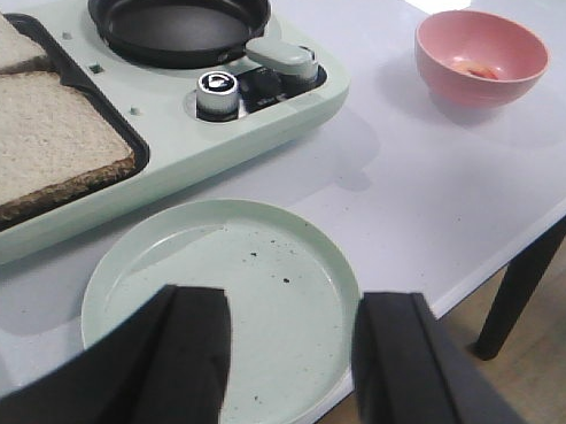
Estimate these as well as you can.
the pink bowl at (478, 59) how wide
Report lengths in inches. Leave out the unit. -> 5.3
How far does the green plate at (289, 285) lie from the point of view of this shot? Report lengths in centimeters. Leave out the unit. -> 41.3
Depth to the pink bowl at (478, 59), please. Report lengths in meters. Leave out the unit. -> 0.614
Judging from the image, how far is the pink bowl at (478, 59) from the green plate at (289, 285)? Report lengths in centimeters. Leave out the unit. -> 35.6
